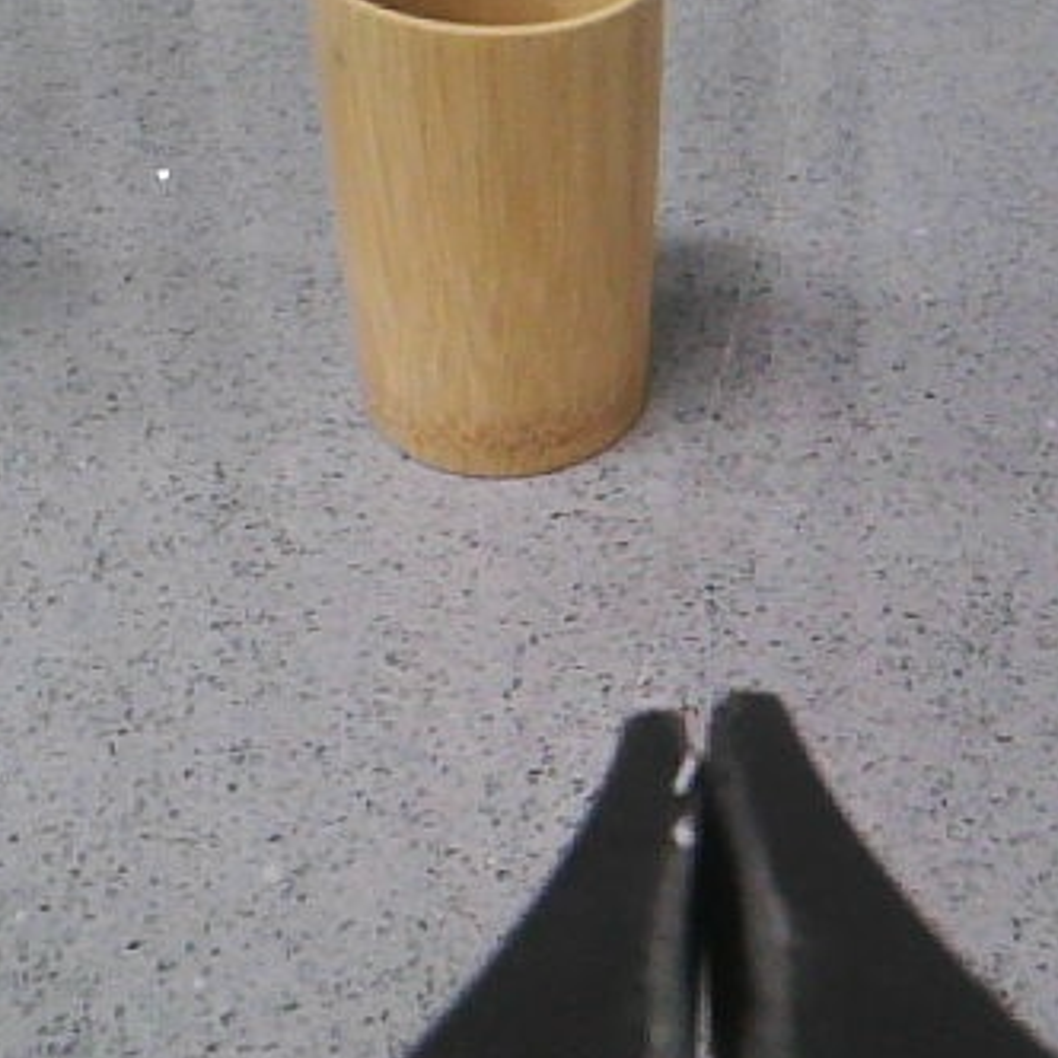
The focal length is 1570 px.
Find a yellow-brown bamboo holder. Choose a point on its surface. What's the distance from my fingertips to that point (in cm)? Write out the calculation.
Where the fingertips would meet: pixel (734, 823), depth ≈ 11.7 cm
Yellow-brown bamboo holder: pixel (489, 1), depth ≈ 39.6 cm
Ahead = object depth - fingertip depth = 39.6 - 11.7 = 27.9 cm
Right of the fingertips ≈ -5.5 cm
Down from the fingertips ≈ -13.1 cm
Straight-line distance = √(ahead² + right² + down²) = √(27.9² + (-5.5)² + (-13.1)²) = 31.3 cm
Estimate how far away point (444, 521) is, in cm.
39.4
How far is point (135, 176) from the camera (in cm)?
50.1
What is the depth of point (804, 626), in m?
0.375
